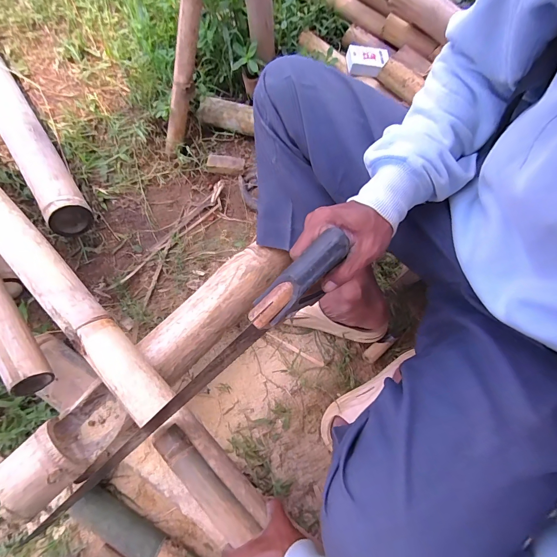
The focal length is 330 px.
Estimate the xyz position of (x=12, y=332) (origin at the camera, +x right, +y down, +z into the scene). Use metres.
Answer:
(-0.405, 0.083, 0.507)

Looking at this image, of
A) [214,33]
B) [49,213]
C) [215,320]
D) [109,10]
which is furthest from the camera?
[109,10]

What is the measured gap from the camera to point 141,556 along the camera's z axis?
1.644 feet

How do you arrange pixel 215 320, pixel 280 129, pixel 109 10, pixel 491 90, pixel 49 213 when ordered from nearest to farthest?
1. pixel 491 90
2. pixel 280 129
3. pixel 215 320
4. pixel 49 213
5. pixel 109 10

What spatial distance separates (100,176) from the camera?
0.79 meters

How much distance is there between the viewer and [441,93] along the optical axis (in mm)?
348

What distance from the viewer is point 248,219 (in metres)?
0.78

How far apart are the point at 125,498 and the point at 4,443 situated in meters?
0.24

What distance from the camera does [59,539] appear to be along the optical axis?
0.54m

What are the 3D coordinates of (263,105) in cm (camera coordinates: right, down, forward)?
(-2.1, -23.6, 45.3)

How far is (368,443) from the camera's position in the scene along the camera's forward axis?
0.946ft

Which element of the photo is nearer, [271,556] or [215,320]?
[271,556]

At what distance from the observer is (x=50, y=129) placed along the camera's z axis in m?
0.78

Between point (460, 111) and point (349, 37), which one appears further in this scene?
point (349, 37)

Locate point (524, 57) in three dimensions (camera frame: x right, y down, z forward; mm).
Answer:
(198, -178, 268)

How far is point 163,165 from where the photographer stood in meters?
0.80

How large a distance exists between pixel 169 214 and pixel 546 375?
2.400 feet

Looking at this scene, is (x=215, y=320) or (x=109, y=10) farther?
(x=109, y=10)

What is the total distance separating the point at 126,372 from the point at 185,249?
36.0 cm

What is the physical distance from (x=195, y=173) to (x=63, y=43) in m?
0.46

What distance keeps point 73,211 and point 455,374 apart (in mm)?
695

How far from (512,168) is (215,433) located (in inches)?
23.09

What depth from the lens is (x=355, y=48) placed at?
0.78 metres
